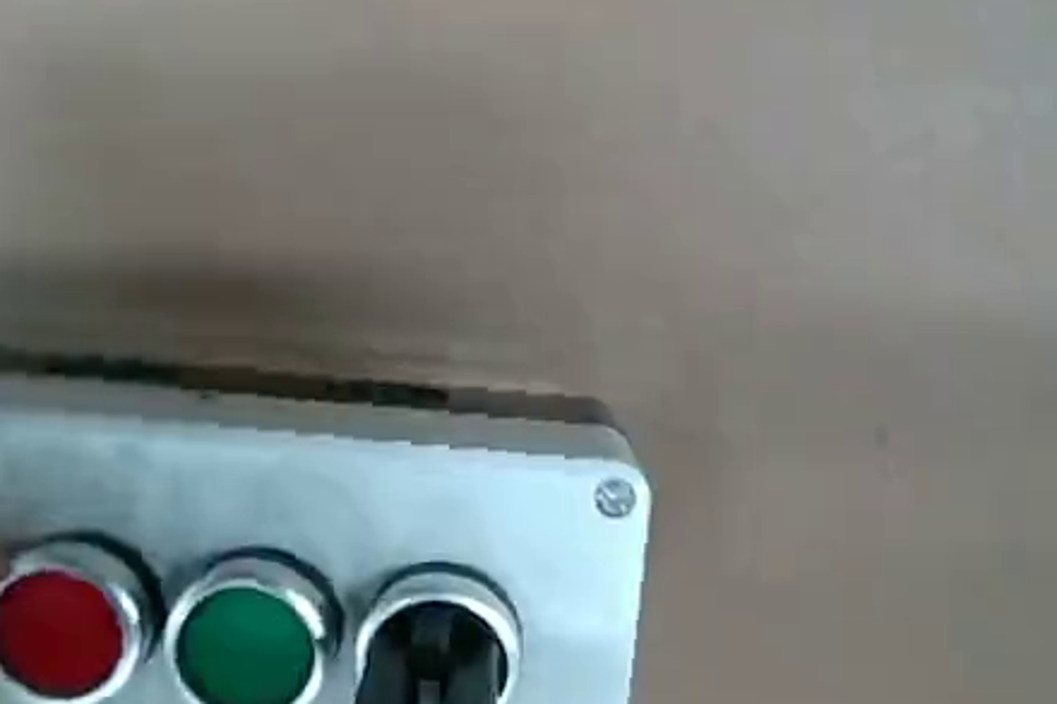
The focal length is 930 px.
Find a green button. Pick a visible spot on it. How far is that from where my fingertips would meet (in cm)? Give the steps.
Where the fingertips would meet: at (439, 681), depth ≈ 15.6 cm
Green button: at (243, 652), depth ≈ 15.8 cm
Forward = object depth - fingertip depth = 15.8 - 15.6 = 0.2 cm
Right of the fingertips ≈ -3.4 cm
Down from the fingertips ≈ -0.4 cm
Total distance = √(forward² + right² + down²) = √(0.2² + (-3.4)² + (-0.4)²) = 3.4 cm
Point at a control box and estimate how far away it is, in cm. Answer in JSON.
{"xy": [46, 565], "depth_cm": 15.6}
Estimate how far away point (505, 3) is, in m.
0.22
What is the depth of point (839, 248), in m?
0.22
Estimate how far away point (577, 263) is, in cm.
22.5
